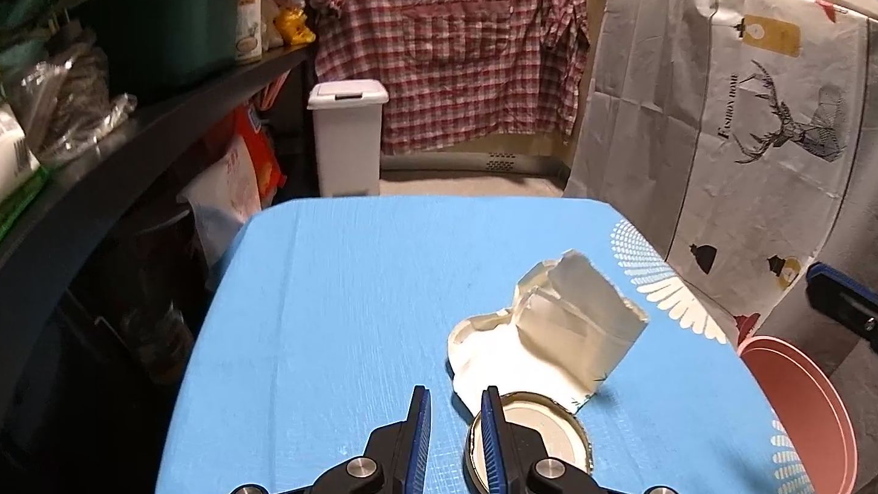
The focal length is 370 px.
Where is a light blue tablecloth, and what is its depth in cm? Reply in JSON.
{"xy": [336, 303], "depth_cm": 28.1}
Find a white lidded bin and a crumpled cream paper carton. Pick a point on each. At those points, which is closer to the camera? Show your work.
White lidded bin: pixel (347, 137), depth ≈ 81.4 cm
Crumpled cream paper carton: pixel (554, 327), depth ≈ 24.3 cm
Comparison: 24.3 < 81.4
Closer: crumpled cream paper carton
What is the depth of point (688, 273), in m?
0.65
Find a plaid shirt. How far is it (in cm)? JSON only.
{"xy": [457, 43], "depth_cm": 87.6}
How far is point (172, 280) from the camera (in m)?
0.35
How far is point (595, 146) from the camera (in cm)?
95.0
